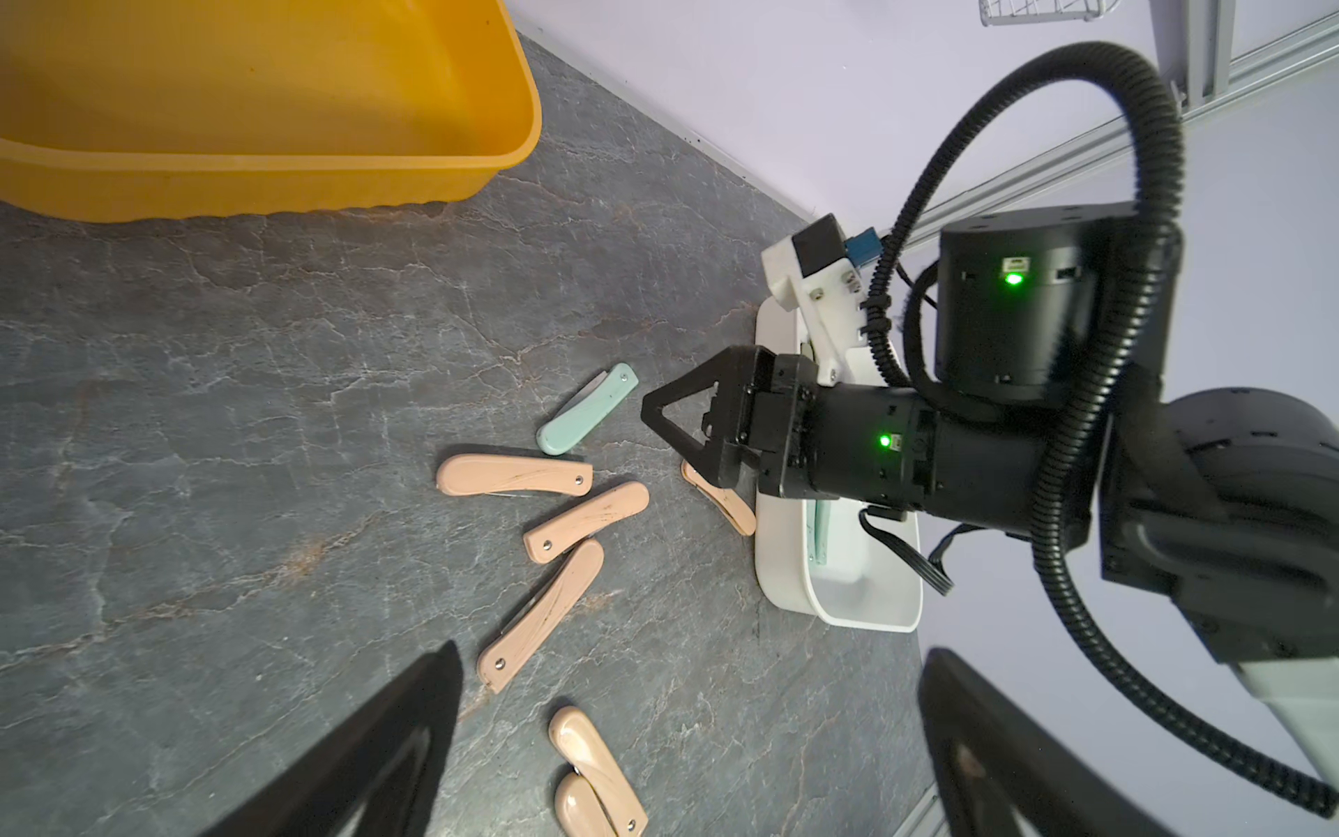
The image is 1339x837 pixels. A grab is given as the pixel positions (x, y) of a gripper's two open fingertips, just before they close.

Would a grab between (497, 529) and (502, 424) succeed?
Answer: Yes

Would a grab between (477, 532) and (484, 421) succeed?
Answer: Yes

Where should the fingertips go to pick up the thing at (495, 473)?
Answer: [[517, 515], [519, 442]]

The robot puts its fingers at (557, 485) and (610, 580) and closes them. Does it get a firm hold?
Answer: No

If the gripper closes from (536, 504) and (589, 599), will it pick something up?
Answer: Yes

